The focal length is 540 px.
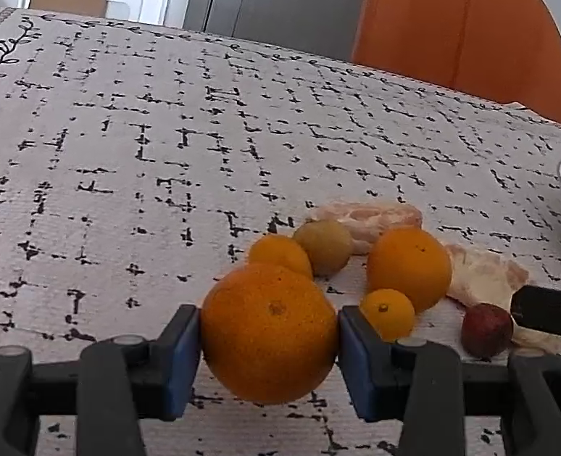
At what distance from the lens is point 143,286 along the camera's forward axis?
0.205 m

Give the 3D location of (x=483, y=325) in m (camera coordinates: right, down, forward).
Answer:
(0.088, 0.044, 0.222)

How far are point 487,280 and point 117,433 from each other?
222mm

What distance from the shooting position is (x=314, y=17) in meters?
1.671

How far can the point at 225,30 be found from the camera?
64.72 inches

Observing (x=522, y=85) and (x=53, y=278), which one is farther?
(x=522, y=85)

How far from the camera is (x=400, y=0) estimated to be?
71.0 centimetres

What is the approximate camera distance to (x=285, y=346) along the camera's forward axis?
132mm

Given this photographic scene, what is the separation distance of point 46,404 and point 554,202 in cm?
41.0

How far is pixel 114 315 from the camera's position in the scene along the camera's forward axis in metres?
0.188

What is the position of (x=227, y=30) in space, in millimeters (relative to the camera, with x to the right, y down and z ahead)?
(-171, -633, 1648)

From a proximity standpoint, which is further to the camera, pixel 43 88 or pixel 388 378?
pixel 43 88

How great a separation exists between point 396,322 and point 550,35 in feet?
2.842

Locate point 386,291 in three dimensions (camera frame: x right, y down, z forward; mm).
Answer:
(42, 26, 213)

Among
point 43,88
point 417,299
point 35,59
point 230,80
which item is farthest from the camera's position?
point 230,80

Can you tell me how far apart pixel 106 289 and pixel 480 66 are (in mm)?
831

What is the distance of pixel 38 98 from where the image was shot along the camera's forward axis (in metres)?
0.302

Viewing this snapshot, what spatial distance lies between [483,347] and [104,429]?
0.190m

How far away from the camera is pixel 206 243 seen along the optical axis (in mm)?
236

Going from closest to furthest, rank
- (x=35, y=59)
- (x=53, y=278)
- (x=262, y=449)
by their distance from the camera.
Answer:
1. (x=262, y=449)
2. (x=53, y=278)
3. (x=35, y=59)

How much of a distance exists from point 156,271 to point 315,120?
0.663 feet

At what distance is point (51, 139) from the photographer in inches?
10.56

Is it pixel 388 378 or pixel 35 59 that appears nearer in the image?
pixel 388 378
